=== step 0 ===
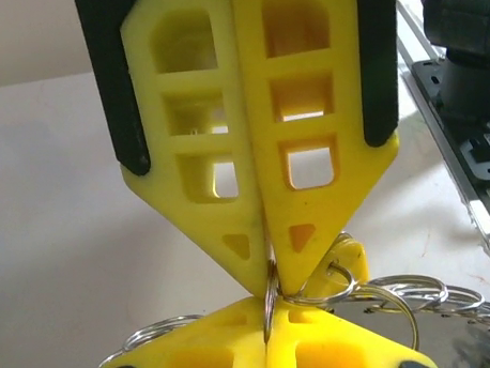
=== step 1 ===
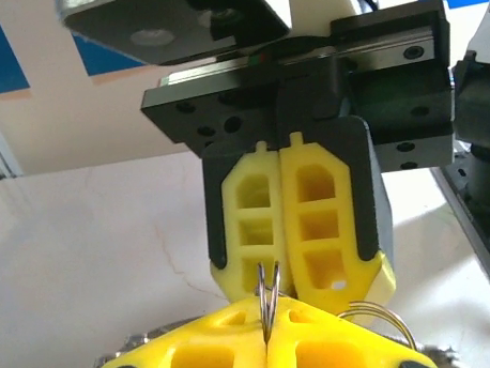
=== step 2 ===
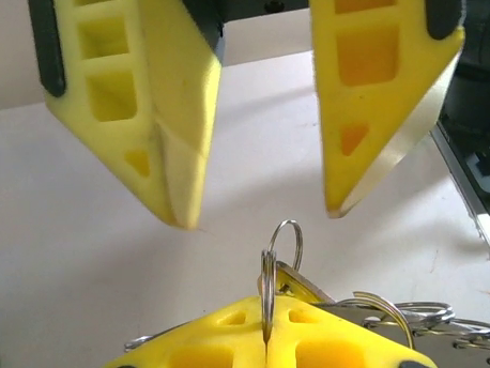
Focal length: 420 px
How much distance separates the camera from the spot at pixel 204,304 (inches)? The spot at pixel 204,304 sits 12.9 inches from the camera.
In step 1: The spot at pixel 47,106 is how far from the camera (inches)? The spot at pixel 47,106 appears at a camera distance of 29.8 inches.
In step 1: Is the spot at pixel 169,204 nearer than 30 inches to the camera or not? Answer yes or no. yes
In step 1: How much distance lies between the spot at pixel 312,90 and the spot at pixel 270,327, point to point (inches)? The spot at pixel 312,90 and the spot at pixel 270,327 sit about 2.8 inches from each other.
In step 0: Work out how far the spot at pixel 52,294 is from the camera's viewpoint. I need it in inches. Measured from the camera, the spot at pixel 52,294 is 13.5 inches away.
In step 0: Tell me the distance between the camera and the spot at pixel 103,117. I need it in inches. The picture puts the spot at pixel 103,117 at a depth of 21.0 inches.
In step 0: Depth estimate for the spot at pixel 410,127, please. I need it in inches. The camera depth at the spot at pixel 410,127 is 15.9 inches.
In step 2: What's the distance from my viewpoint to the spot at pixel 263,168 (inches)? Relative to the camera, the spot at pixel 263,168 sits at a depth of 16.9 inches.
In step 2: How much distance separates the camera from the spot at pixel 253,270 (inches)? The spot at pixel 253,270 sits 13.4 inches from the camera.
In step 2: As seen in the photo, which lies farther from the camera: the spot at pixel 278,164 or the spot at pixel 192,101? Measured from the camera, the farther of the spot at pixel 278,164 and the spot at pixel 192,101 is the spot at pixel 278,164.
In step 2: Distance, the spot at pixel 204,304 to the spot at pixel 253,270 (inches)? The distance separating the spot at pixel 204,304 and the spot at pixel 253,270 is roughly 1.8 inches.
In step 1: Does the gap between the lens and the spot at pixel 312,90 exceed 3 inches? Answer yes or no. yes
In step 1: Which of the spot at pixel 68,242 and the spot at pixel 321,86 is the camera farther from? From the camera's viewpoint, the farther of the spot at pixel 68,242 and the spot at pixel 321,86 is the spot at pixel 68,242.
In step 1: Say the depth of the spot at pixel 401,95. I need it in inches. Judging by eye, the spot at pixel 401,95 is 5.3 inches from the camera.
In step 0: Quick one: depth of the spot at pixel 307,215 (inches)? From where the picture was taken, the spot at pixel 307,215 is about 3.1 inches away.
